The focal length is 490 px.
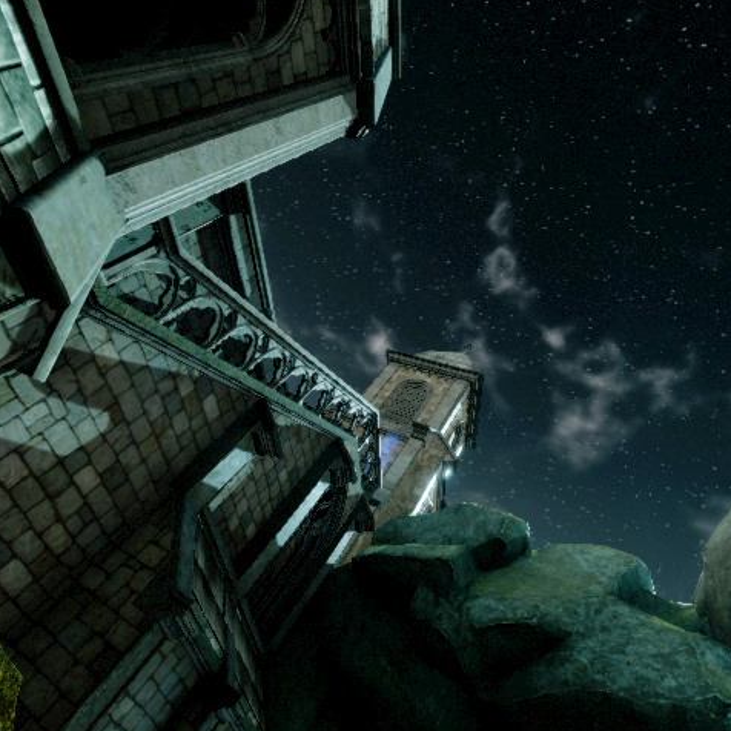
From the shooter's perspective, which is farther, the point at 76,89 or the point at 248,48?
the point at 248,48

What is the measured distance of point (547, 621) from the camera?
9.31 m

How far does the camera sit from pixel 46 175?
4.00 m

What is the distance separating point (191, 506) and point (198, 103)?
5986 mm

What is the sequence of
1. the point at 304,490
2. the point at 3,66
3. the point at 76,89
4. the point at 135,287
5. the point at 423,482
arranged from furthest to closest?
the point at 423,482, the point at 304,490, the point at 135,287, the point at 76,89, the point at 3,66

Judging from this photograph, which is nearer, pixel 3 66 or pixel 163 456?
pixel 3 66

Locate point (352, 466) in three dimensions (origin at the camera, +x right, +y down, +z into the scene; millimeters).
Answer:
(-360, 2567, 12355)

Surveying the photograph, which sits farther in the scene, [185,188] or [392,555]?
[392,555]

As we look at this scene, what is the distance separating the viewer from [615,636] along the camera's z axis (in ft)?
28.6

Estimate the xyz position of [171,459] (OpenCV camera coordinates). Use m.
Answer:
(-3.24, 1.58, 7.96)

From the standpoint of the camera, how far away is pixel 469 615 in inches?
393

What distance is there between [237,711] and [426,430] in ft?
50.9

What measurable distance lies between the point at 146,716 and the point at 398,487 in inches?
569

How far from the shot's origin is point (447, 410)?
2557 cm

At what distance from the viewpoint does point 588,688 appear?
8258 mm

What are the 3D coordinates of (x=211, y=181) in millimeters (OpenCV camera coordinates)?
(-1996, -2342, 6274)

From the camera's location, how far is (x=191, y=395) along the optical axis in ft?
26.3

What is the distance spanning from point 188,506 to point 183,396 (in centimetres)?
179

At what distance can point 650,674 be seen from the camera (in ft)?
26.0

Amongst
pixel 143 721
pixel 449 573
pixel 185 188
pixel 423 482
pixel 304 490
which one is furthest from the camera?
pixel 423 482

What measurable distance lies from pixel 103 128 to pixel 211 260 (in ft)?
19.9

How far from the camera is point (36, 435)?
582 centimetres

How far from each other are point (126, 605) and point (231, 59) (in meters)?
7.25
